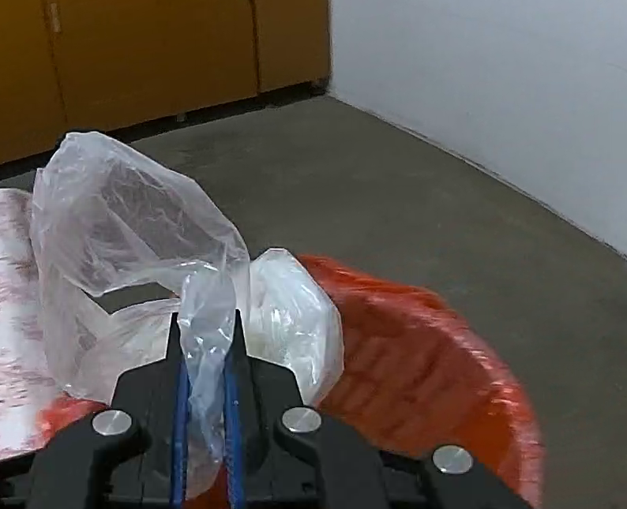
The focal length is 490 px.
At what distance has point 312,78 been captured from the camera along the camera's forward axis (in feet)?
6.804

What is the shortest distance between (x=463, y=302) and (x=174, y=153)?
1.135 metres

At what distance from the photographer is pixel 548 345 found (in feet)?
3.201

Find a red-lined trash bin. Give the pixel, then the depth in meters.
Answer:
(444, 364), 0.336 meters

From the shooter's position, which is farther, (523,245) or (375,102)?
(375,102)

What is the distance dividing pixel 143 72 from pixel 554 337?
5.193 feet

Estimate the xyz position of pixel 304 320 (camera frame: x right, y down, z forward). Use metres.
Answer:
(-0.002, 0.017, 0.125)

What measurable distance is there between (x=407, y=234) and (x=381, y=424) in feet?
3.065

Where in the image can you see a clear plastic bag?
[128,245]

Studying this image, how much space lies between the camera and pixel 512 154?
146.4cm

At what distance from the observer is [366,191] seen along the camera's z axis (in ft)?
4.872

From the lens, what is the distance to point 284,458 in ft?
0.249

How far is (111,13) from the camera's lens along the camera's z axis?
1.443 m

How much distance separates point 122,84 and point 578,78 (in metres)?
1.533

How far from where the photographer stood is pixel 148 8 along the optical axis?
150.6 centimetres

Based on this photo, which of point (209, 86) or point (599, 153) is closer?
point (599, 153)

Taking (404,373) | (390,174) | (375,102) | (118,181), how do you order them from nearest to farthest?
(118,181), (404,373), (390,174), (375,102)

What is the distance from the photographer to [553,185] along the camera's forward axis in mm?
1366

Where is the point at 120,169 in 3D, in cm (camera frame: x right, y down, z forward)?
(-5.0, -2.2, 11.9)
